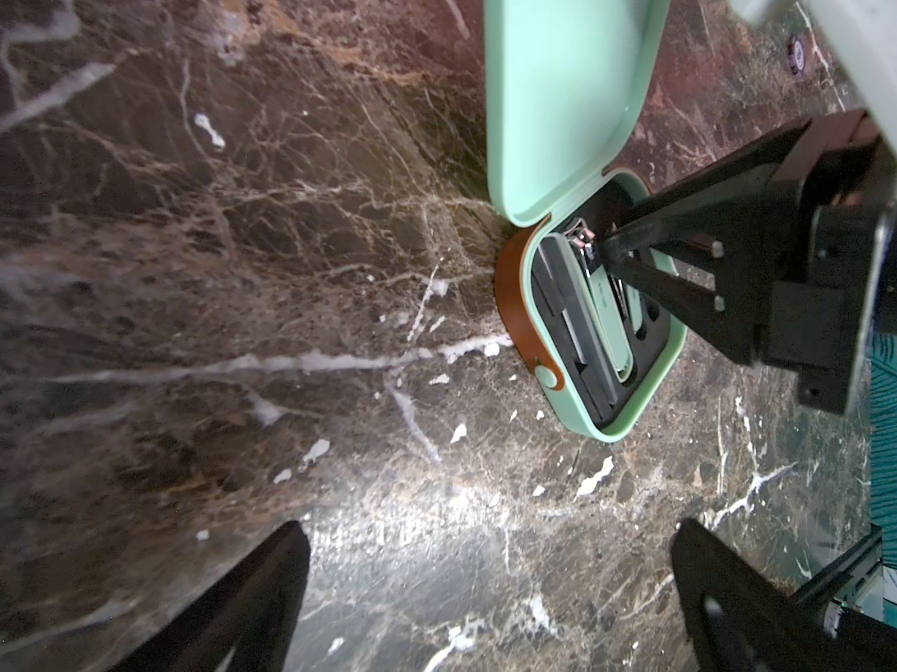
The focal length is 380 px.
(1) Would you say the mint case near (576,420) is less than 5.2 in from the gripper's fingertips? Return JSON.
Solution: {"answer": true}
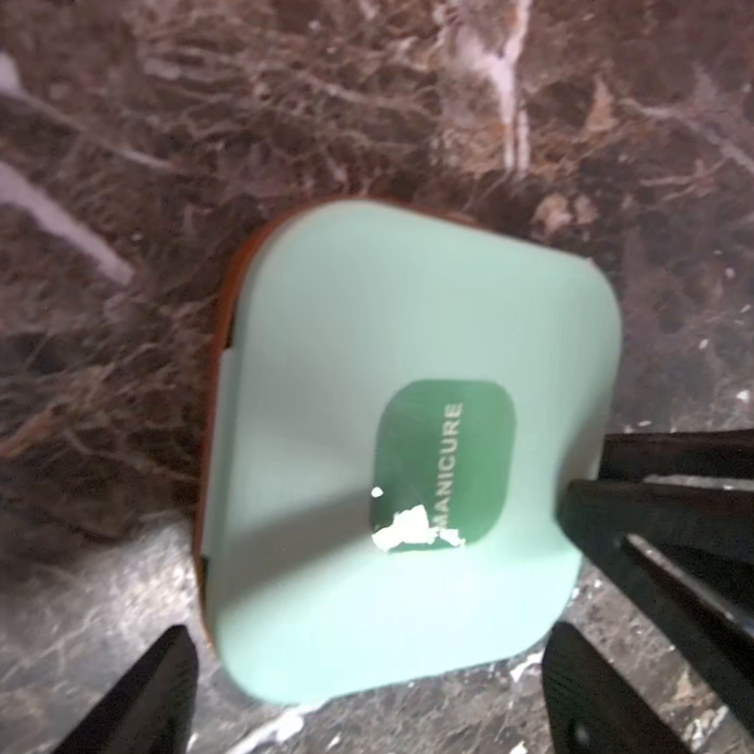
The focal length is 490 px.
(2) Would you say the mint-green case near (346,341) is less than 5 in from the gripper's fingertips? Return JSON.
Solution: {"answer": true}
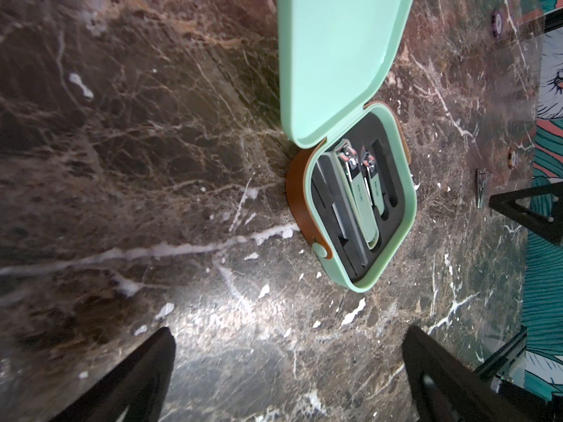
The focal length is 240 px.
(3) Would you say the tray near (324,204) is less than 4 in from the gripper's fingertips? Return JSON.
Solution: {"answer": true}
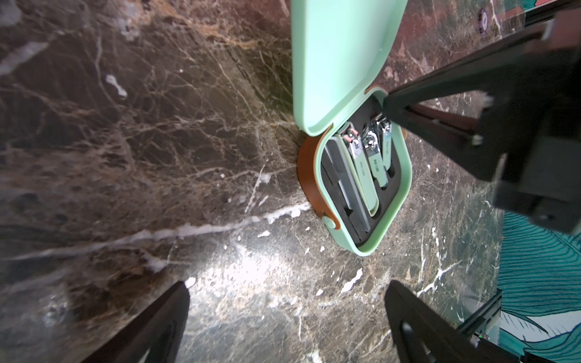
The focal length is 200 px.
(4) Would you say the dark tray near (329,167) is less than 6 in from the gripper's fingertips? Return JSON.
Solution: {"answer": true}
